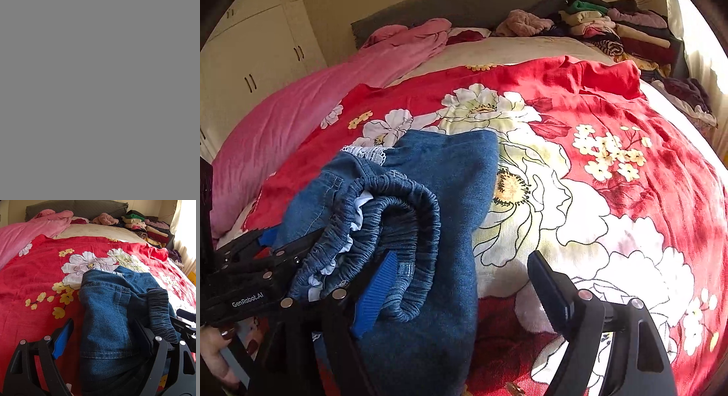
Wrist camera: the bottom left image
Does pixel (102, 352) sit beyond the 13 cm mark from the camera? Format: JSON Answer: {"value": false}
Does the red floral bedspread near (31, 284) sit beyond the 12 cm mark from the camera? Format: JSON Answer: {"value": true}
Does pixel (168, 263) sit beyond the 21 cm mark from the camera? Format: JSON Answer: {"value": true}
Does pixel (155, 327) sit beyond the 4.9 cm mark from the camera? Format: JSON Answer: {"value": true}
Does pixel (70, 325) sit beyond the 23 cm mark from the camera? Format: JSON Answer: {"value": false}
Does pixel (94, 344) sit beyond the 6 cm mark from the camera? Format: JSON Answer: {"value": true}
